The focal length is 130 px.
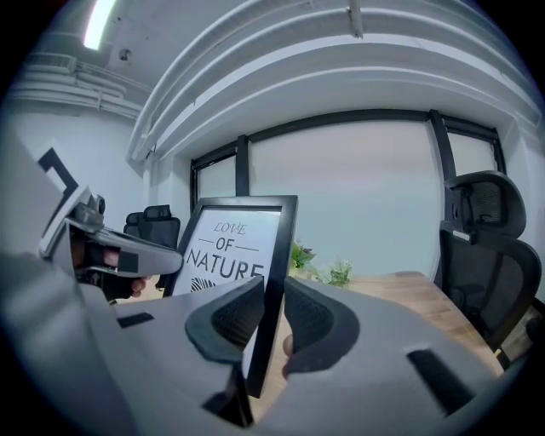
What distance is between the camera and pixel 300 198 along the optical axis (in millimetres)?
987

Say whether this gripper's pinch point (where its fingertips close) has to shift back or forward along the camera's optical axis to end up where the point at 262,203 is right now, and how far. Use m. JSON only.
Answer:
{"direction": "forward", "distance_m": 0.035}

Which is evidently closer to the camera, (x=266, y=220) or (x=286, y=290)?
(x=286, y=290)

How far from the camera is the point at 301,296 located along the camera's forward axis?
8.0 cm

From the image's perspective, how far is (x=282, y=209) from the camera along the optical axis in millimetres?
133

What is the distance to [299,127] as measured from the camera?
3.024 ft

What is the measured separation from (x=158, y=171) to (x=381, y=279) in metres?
2.78

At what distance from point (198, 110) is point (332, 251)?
1.67m

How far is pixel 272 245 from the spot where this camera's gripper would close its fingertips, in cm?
2.9

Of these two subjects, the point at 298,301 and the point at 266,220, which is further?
the point at 266,220

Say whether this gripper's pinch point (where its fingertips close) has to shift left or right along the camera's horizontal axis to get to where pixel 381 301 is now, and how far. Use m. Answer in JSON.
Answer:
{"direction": "right", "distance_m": 0.068}

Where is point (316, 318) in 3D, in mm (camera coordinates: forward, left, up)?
(64, -26, -65)

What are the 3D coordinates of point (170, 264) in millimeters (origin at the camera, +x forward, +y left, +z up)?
(111, 113, -55)

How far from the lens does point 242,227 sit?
5.49 inches

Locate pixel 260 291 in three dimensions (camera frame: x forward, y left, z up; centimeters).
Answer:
(9.4, 1.2, -6.3)

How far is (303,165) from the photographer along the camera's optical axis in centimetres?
96.1

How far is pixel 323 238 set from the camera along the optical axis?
92.3cm

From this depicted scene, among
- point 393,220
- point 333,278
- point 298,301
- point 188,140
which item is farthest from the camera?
point 188,140

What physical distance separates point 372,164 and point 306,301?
3.368ft

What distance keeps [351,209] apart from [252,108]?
40.26 inches

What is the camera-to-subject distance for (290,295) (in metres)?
0.09

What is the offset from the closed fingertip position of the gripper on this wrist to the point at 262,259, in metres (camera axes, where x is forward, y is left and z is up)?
(0.016, 0.005, 0.008)

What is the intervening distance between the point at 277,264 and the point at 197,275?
0.10m

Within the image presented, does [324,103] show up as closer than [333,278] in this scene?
No

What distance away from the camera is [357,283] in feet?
1.46

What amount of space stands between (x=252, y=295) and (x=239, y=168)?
1.20m

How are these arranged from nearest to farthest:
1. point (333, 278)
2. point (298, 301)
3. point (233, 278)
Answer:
point (298, 301)
point (233, 278)
point (333, 278)
